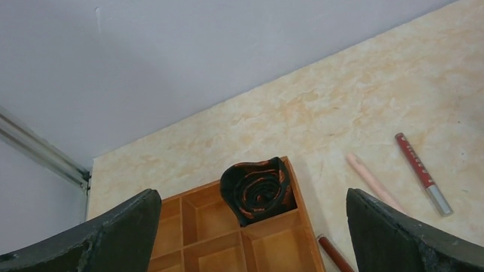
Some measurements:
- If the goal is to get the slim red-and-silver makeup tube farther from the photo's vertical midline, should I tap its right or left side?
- left
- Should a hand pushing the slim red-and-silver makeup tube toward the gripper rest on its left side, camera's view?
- no
